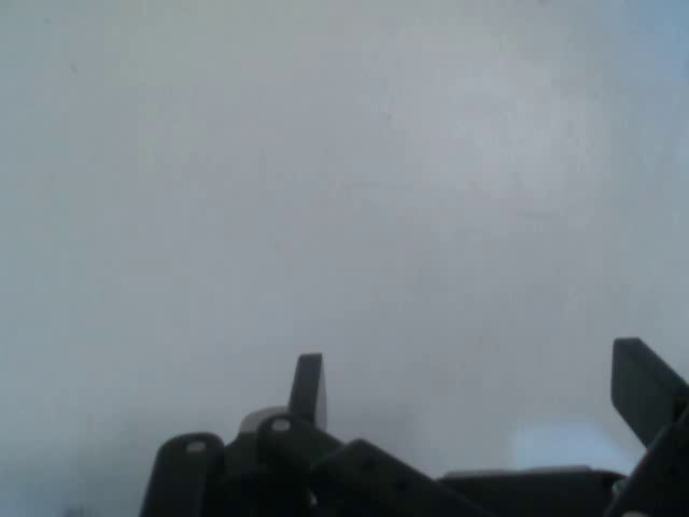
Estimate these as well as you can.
distance from the surface at 526,387 to the surface at 39,106 is roughly 266 mm
distance from the surface at 100,148 to the surface at 589,343 is roughly 253 mm
distance from the surface at 649,301 to the surface at 241,251 is roughly 203 mm
The range from the camera to the surface at 649,301 is 328 mm.
